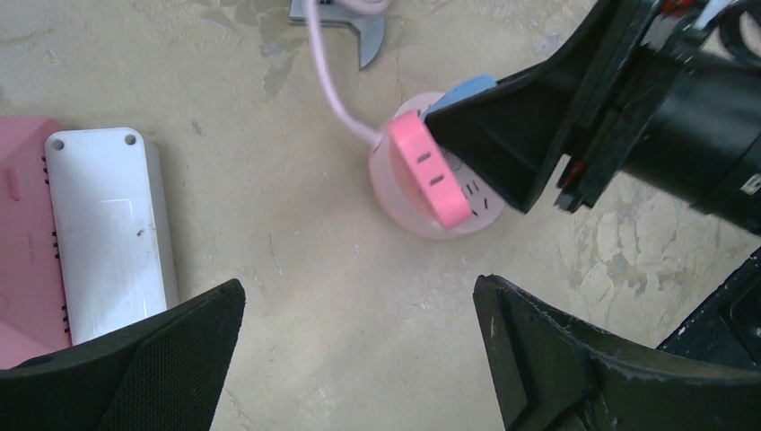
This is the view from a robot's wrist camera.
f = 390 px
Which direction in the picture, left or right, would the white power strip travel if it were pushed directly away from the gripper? Left.
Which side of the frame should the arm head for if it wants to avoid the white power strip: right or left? Right.
